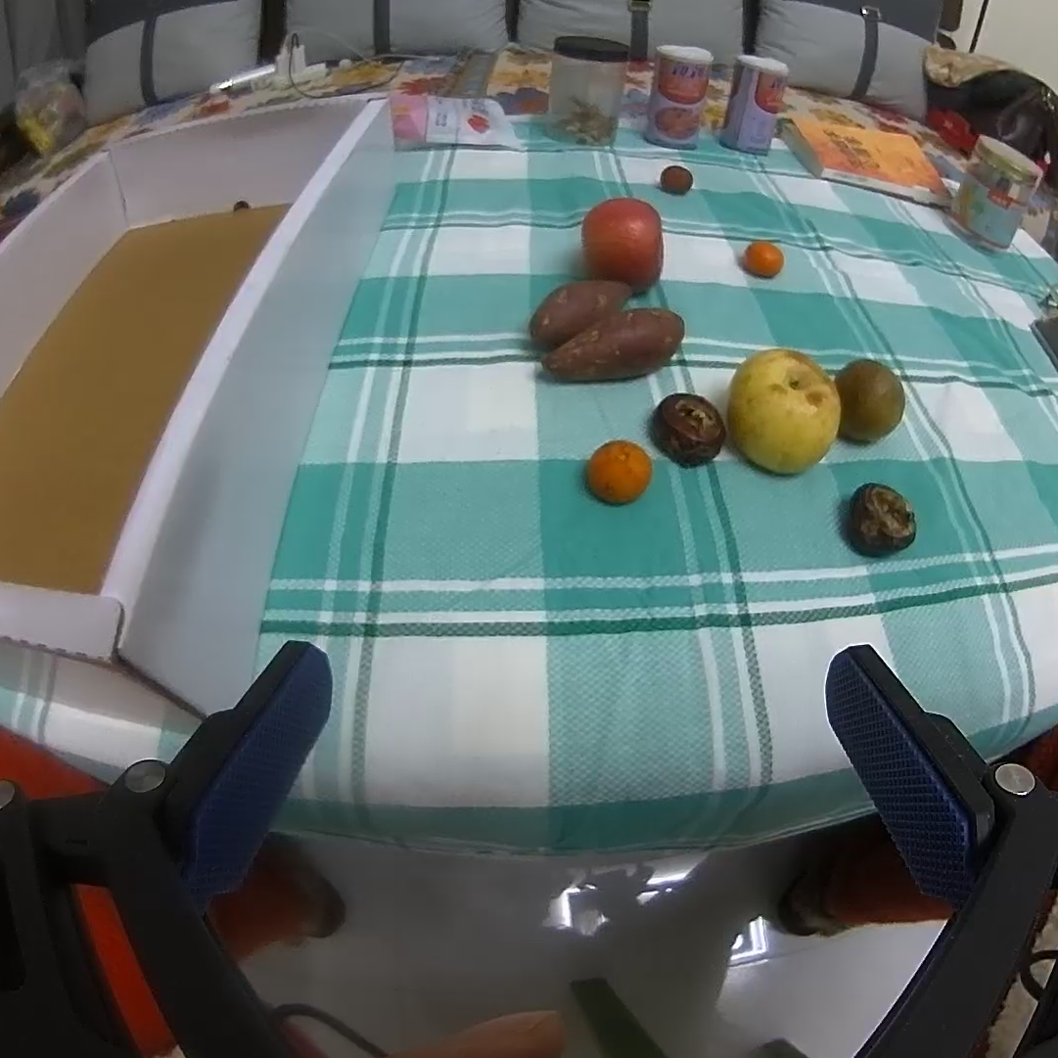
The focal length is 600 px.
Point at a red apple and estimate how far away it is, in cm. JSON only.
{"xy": [622, 233], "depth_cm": 37.6}
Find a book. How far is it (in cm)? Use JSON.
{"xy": [889, 161], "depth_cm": 63.0}
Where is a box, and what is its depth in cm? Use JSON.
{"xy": [128, 242], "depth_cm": 44.5}
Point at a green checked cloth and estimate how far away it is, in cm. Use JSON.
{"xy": [558, 669], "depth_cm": 24.9}
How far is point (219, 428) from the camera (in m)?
0.209
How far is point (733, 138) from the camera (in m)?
0.626
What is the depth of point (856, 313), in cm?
43.6
